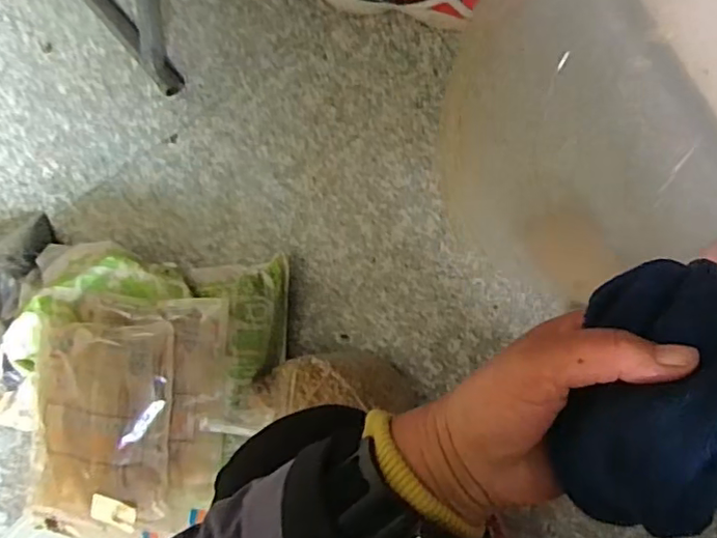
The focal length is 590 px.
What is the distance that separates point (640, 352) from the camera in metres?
0.201

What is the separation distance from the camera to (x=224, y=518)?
0.302 m

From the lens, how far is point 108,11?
0.817 meters

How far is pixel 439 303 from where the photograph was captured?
69.6cm

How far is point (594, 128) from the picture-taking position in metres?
0.634

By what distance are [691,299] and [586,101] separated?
483 millimetres

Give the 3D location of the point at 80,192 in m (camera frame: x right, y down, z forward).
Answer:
(-0.351, -0.099, 0.843)

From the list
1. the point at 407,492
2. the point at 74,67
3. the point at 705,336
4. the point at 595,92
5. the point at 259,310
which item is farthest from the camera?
the point at 74,67

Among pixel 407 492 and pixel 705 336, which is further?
pixel 407 492

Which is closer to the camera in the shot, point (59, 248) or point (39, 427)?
point (39, 427)

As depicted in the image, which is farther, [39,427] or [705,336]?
[39,427]

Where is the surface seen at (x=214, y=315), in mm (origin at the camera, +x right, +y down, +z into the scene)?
(-142, 49, 642)

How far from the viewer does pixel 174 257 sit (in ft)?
2.648

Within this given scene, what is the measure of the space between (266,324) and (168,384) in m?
0.117

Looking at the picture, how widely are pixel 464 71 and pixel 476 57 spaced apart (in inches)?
0.81

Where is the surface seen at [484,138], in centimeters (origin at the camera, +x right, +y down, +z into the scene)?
(15.0, -15.2, 67.7)

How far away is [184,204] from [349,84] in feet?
0.856

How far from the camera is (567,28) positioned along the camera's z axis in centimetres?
62.0

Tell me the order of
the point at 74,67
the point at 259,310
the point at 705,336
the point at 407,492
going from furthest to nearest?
the point at 74,67 → the point at 259,310 → the point at 407,492 → the point at 705,336

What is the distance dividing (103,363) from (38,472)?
16.4 centimetres

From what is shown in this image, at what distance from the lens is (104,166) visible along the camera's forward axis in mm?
839

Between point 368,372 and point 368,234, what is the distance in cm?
16.8

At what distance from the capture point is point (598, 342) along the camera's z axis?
8.12 inches
